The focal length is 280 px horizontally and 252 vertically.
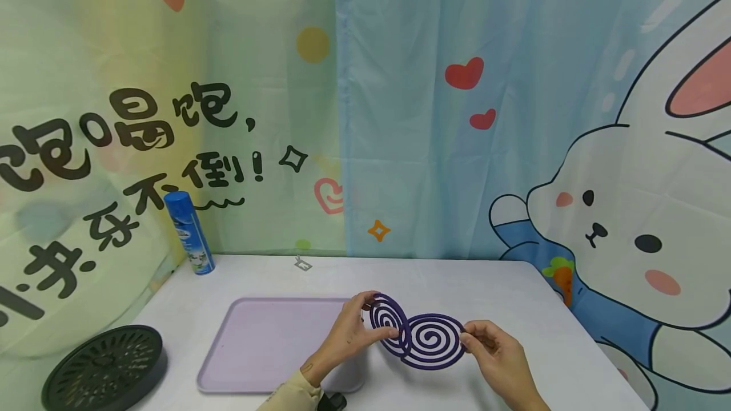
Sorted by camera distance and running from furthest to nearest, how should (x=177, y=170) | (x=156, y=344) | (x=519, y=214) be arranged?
(x=519, y=214) → (x=177, y=170) → (x=156, y=344)

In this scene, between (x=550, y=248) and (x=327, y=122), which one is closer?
(x=327, y=122)

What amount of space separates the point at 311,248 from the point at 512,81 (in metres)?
0.666

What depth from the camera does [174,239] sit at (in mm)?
712

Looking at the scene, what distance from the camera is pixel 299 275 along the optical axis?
28.92 inches

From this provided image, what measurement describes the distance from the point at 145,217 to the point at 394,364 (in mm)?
619

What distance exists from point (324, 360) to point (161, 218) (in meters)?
0.517

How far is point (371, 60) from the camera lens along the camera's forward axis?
21.22 inches

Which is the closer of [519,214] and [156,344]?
[156,344]

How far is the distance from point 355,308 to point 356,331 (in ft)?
0.137

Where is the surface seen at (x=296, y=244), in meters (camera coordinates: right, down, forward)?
(-0.171, 0.124, 0.823)

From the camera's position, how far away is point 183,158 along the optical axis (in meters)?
0.632

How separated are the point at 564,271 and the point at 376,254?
0.487 meters

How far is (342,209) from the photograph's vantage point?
75.3 centimetres

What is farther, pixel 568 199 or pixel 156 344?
pixel 568 199

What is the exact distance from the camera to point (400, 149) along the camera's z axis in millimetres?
637

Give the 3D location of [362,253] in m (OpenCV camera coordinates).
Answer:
(0.019, 0.155, 0.823)

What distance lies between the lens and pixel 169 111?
54.9 centimetres

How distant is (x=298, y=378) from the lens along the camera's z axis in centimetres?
40.3

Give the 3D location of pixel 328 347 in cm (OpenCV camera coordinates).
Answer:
(-4.1, 24.0, 42.9)

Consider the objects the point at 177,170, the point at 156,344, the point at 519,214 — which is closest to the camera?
the point at 156,344

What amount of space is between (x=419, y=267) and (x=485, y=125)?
42.3 centimetres

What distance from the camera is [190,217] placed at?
25.28 inches
